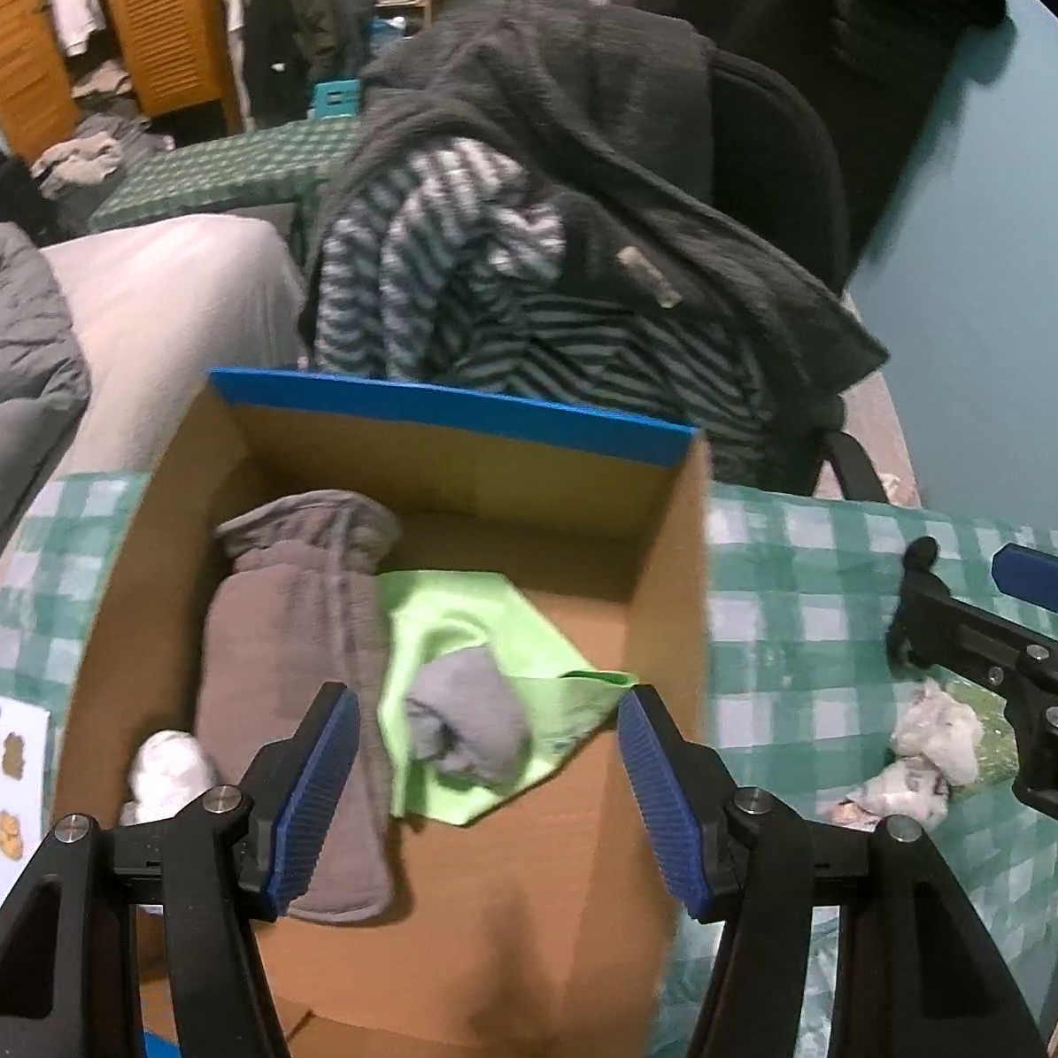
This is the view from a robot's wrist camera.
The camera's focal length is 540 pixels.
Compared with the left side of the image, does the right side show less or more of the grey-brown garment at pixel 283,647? less
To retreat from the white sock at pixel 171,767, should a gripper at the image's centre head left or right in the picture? right
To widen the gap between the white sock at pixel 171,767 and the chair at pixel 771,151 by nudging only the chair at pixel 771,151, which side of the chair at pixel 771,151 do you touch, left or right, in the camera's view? left
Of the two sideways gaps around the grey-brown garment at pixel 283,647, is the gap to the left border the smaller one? yes
